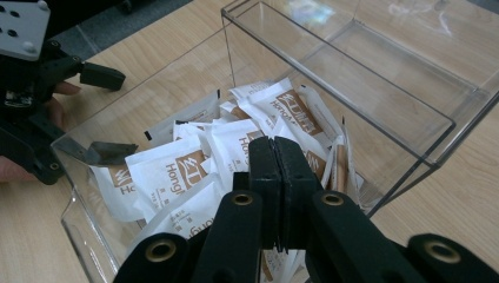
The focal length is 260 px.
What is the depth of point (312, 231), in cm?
7.3
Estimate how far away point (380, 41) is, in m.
0.29
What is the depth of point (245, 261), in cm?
5.1
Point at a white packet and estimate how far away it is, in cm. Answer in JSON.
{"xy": [167, 170], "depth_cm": 16.7}
